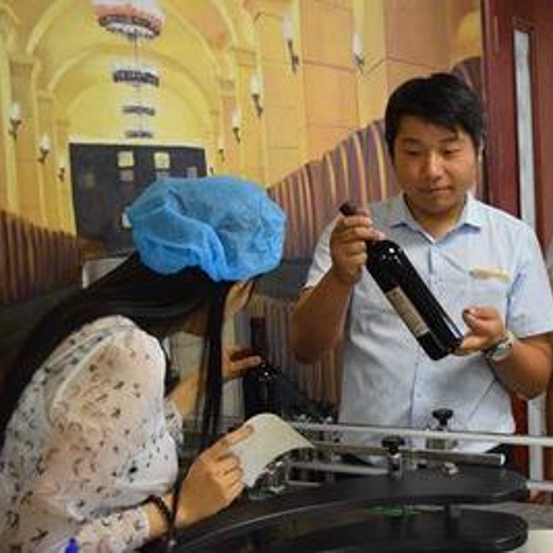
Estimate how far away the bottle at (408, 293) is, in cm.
168.0
